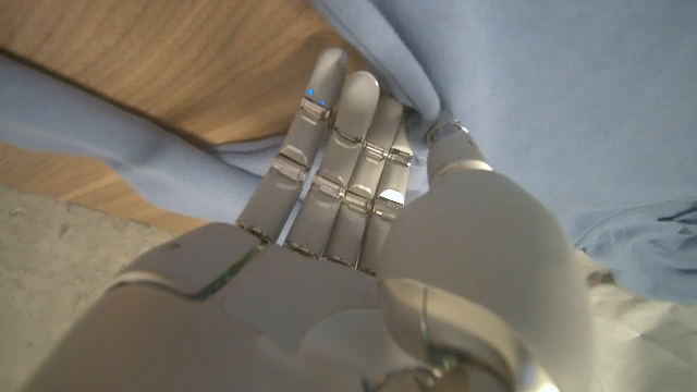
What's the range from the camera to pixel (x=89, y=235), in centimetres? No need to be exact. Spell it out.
Forty centimetres.

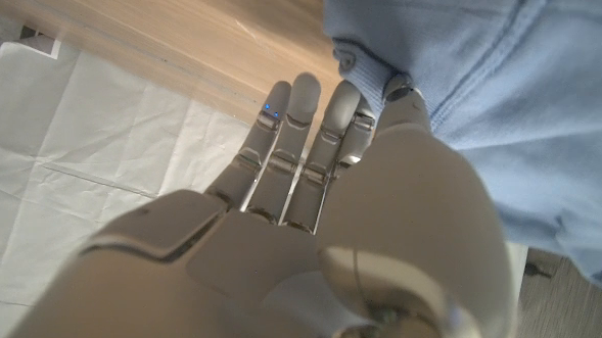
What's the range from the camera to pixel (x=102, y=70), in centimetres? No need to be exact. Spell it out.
Fifty-six centimetres.

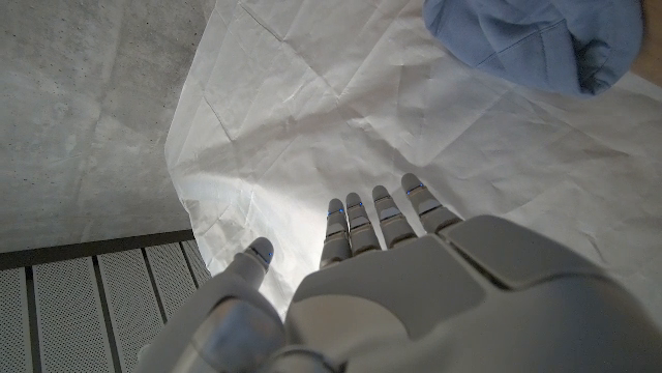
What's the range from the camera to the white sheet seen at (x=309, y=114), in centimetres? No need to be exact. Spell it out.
Fifty-three centimetres.

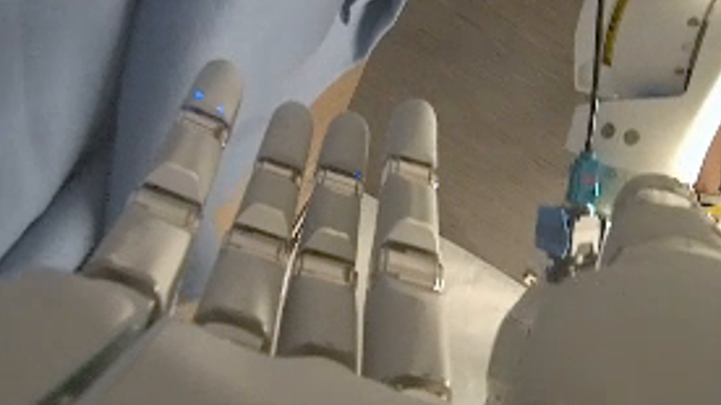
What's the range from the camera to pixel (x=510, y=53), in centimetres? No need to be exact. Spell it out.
One hundred eighty-eight centimetres.

